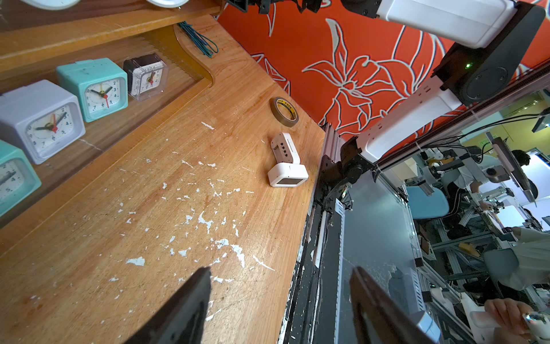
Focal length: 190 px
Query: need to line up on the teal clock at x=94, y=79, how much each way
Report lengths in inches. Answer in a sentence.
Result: Move the gripper 8.6 inches to the left and 2.8 inches up.
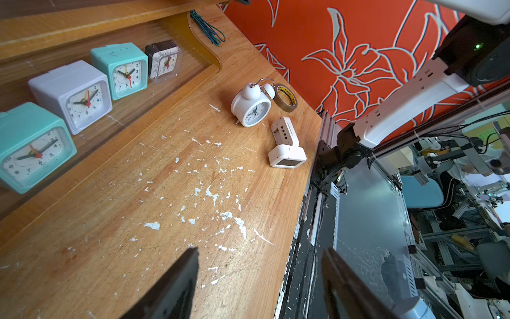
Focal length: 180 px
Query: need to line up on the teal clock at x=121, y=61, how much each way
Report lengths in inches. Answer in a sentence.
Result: Move the gripper 7.2 inches to the left and 3.3 inches up.
